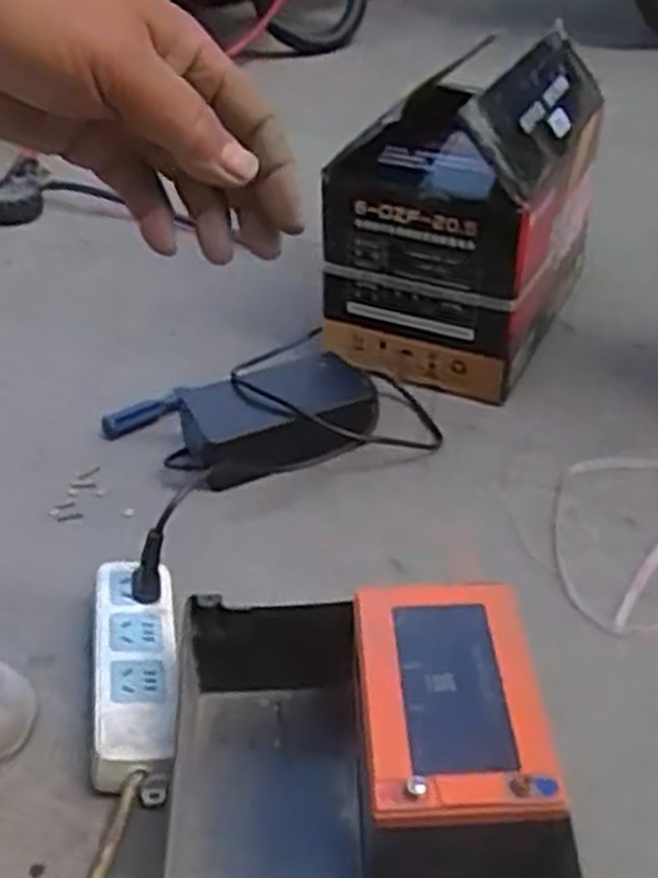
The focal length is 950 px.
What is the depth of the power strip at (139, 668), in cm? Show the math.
Opposite edges: (125, 560), (122, 791)
Real size ≈ 15.4 cm
Size in pixels = sqrt((125 - 122)^2 + (791 - 560)^2) = 231 px
Distance from the camera = focal length * real size / size in pixels = 950 * 15.4 / 231 = 63.3 cm
